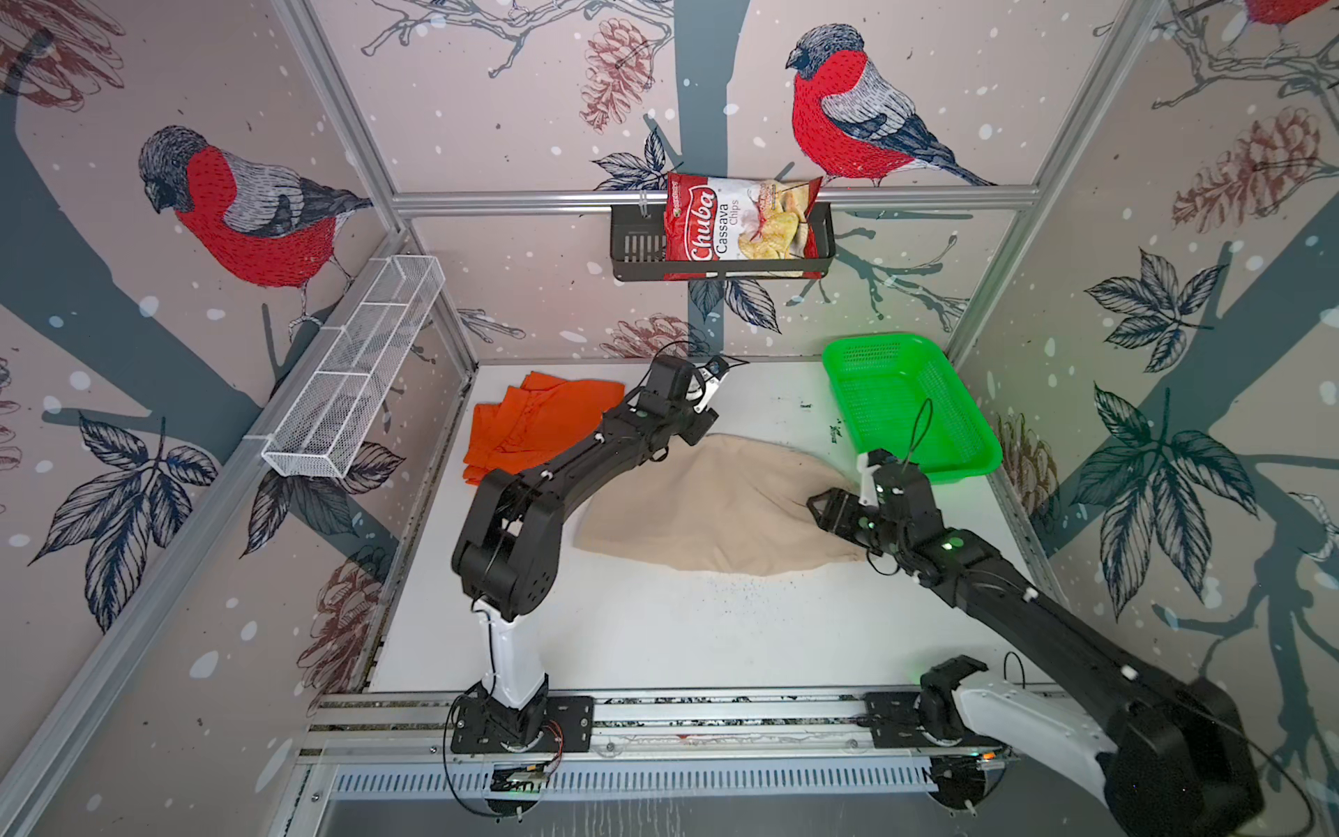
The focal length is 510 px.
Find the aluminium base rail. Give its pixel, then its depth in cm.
(739, 727), 75.9 cm
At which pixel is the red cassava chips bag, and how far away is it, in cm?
(710, 217), 88.9 cm
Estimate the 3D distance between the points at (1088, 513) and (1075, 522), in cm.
5.0
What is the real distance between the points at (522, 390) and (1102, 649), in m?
1.05
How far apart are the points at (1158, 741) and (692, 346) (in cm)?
100.7
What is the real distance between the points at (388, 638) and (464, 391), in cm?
57.8
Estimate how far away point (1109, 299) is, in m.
0.80
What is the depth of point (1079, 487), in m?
0.88
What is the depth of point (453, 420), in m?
1.18
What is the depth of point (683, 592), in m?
0.88
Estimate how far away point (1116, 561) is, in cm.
80.9
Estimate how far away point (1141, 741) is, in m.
0.39
